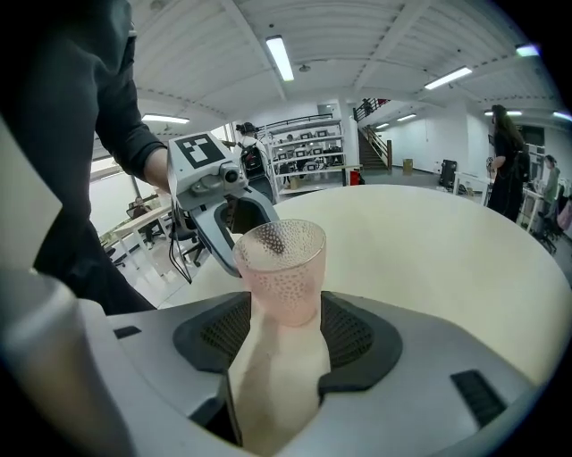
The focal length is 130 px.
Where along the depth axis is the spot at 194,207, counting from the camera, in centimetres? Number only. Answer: 14.4
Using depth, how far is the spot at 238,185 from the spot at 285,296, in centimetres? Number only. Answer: 15.7
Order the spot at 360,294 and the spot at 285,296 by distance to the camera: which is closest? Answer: spot at 285,296
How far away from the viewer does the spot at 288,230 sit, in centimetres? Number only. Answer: 13.0
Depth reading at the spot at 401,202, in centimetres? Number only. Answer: 39.4
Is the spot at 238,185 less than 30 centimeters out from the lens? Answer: Yes
